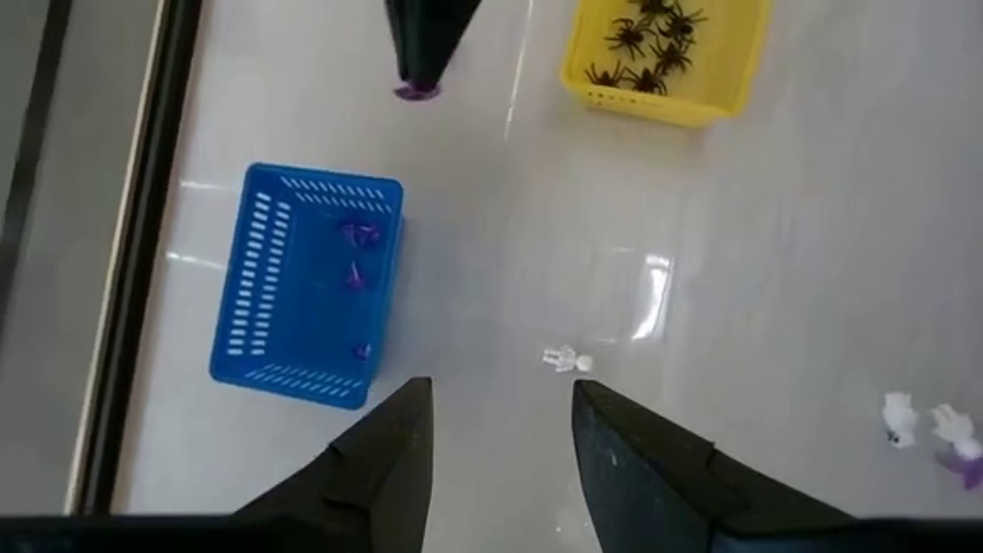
Pulling the blue basket seen at (313, 259) to centre it in the picture: is the trailing edge its right or left side?
left
To drag the yellow basket seen at (721, 81) away from the centre of the photo, which way should it be pulled, right or left?
right
